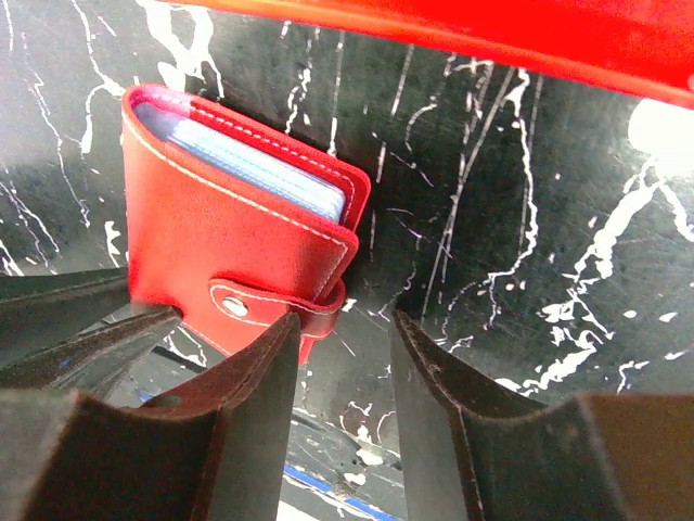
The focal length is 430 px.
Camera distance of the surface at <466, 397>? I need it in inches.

I'd say 2.9 inches.

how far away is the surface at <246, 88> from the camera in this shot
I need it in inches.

4.7 inches, roughly.

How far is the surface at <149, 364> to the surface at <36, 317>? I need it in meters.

Approximately 0.130 meters.

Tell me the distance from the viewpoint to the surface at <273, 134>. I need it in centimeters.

Around 12.1 centimeters.

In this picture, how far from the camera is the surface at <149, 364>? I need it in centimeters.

Roughly 27.1 centimeters.

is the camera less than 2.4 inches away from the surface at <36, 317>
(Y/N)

N

